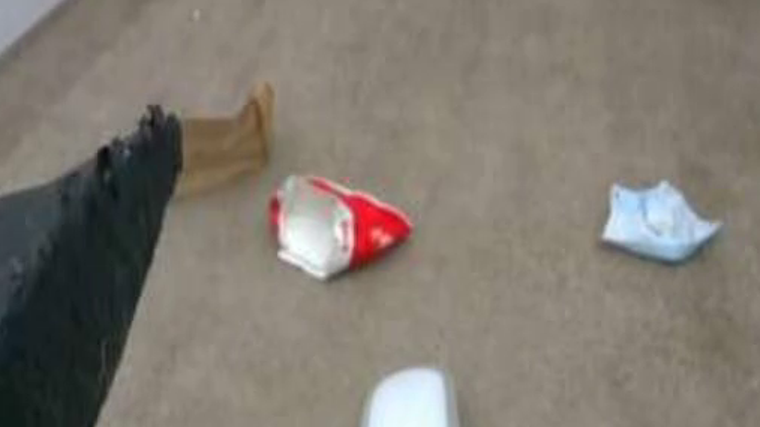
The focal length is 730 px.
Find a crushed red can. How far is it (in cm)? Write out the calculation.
Position in the image: (333, 228)
Endpoints: (272, 200), (379, 254)
Apparent span = sqrt((379 - 272)^2 + (254 - 200)^2) = 120 px
Real span ≈ 13.5 cm
Distance = focal length * real span / apparent span = 730 * 13.5 / 120 = 82.1 cm
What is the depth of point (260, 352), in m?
0.737
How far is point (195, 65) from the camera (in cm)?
114.1
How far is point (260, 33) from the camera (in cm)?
121.2
